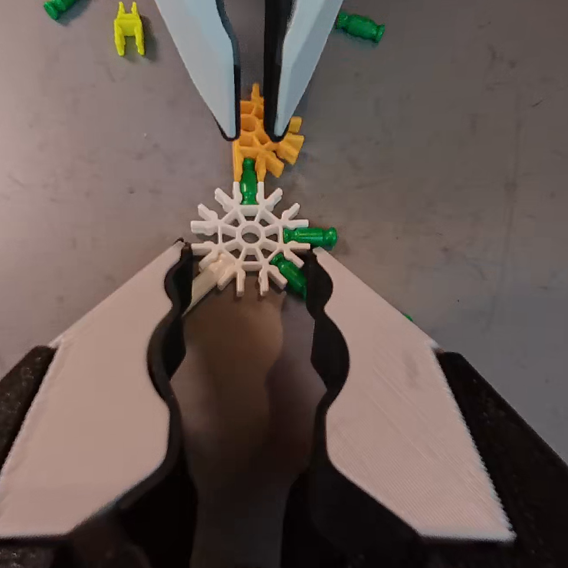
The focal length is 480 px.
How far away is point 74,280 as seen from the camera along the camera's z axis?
0.146 meters

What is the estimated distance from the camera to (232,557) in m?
0.127

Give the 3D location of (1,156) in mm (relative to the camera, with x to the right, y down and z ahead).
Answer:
(-96, -42, 156)

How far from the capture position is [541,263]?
16.6 cm

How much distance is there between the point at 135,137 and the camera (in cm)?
16.4

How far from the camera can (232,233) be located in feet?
0.499

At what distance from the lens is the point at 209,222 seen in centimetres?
15.0

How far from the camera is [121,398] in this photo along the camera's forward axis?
8.1 centimetres

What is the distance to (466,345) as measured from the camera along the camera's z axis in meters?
0.154

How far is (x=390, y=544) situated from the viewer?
6.5 cm
